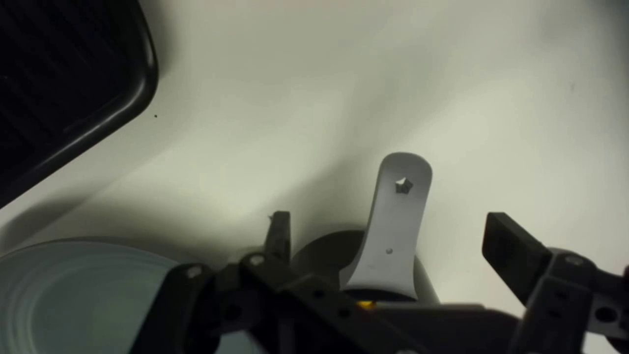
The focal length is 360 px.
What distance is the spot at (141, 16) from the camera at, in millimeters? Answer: about 183 millimeters
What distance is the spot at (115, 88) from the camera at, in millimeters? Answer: about 217 millimeters
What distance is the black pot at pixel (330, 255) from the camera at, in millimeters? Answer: about 242 millimeters
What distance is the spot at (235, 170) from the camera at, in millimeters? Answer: about 240 millimeters
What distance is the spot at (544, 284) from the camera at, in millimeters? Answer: about 96 millimeters
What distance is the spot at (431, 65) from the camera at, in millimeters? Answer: about 211 millimeters
